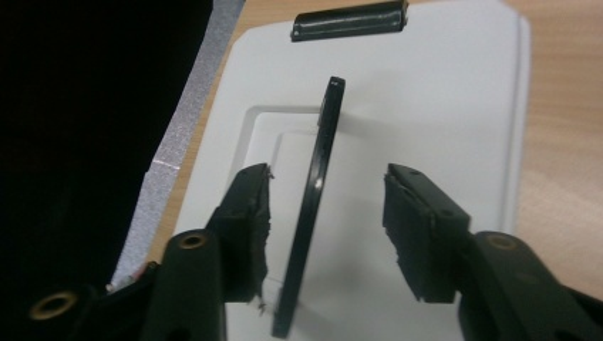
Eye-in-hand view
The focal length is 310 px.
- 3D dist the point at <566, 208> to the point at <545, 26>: 16 centimetres
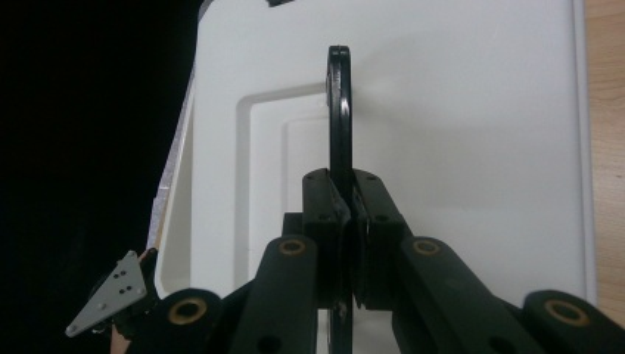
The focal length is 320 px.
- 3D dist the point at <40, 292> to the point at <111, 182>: 38 centimetres
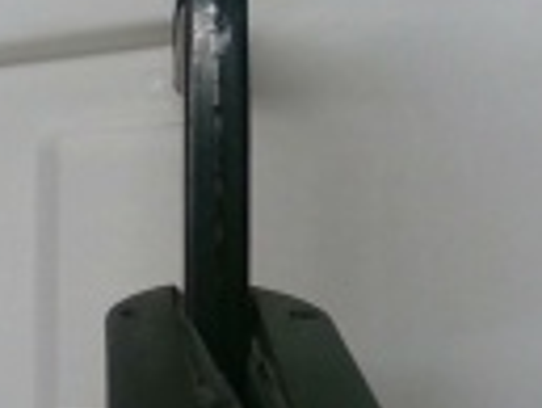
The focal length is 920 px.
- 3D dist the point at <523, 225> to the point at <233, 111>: 10 centimetres
